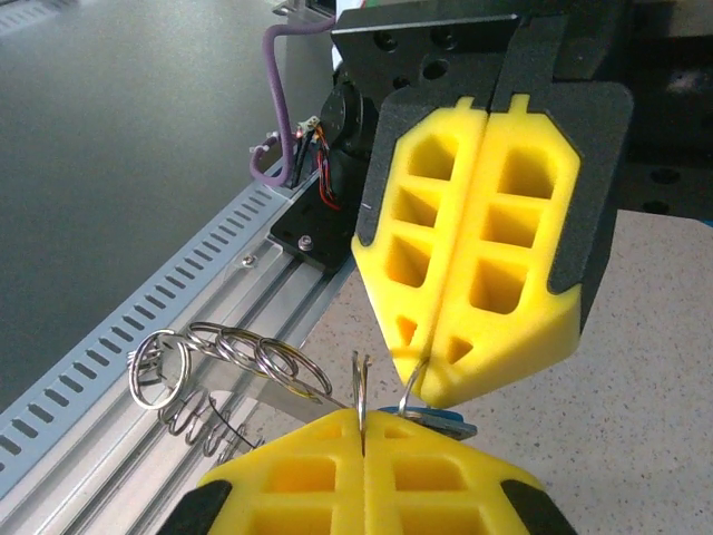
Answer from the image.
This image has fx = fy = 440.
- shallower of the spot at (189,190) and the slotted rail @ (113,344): The slotted rail @ (113,344).
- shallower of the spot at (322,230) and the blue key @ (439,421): The blue key @ (439,421).
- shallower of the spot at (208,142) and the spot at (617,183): The spot at (617,183).
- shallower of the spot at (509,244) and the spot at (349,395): The spot at (509,244).
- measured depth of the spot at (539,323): 8.2 cm.
